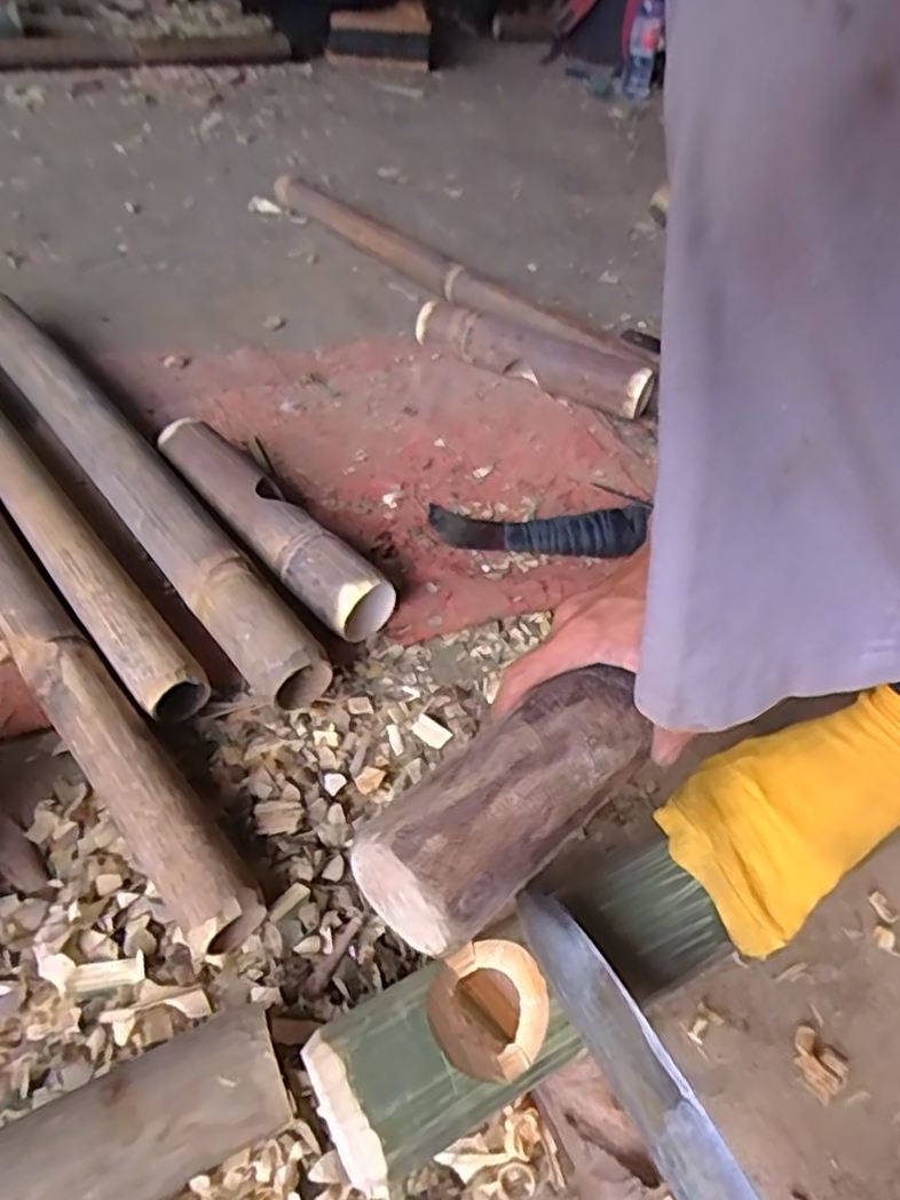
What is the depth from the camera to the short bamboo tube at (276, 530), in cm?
61.8
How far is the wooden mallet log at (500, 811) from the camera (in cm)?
35.0
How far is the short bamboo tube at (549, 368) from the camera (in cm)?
83.5
